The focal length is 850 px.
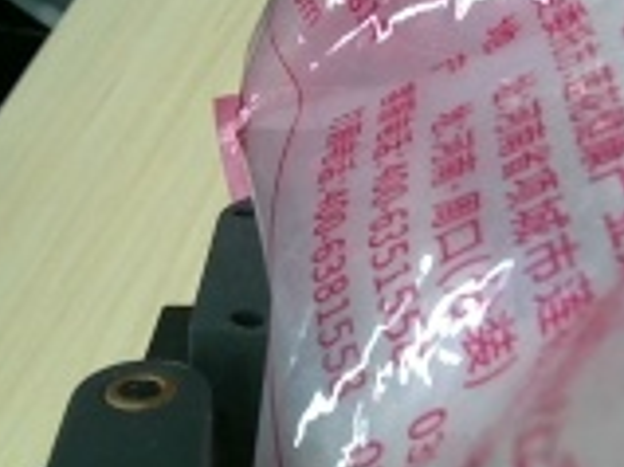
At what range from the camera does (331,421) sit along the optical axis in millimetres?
83

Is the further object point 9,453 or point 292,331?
point 9,453

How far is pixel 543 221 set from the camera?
7.7 cm

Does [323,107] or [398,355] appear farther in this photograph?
[323,107]

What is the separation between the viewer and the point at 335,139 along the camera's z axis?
3.93 inches

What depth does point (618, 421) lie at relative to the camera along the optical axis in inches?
2.43

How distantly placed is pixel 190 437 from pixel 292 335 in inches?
0.84

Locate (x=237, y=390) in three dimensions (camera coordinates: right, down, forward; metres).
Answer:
(-0.008, 0.017, 0.092)

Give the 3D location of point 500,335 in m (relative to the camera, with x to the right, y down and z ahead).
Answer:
(0.017, 0.009, 0.075)

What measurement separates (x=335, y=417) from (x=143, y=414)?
19 millimetres

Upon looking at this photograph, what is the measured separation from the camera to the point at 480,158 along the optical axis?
0.084 meters

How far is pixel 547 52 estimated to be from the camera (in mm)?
83

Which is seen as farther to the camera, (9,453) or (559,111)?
(9,453)

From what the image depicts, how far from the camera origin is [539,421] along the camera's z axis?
2.61 inches

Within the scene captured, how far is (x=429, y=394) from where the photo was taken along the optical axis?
7.7 cm

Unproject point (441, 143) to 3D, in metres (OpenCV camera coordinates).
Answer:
(0.013, -0.009, 0.088)

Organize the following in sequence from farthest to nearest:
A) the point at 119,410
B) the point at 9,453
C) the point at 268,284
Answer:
the point at 9,453, the point at 268,284, the point at 119,410

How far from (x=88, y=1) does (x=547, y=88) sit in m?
0.418

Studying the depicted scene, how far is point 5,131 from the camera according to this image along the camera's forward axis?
0.459 meters

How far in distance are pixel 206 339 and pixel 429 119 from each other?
0.111ft

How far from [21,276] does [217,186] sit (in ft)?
0.402

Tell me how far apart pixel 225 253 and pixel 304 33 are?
3.1 centimetres

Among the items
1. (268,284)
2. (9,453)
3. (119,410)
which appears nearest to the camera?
(119,410)
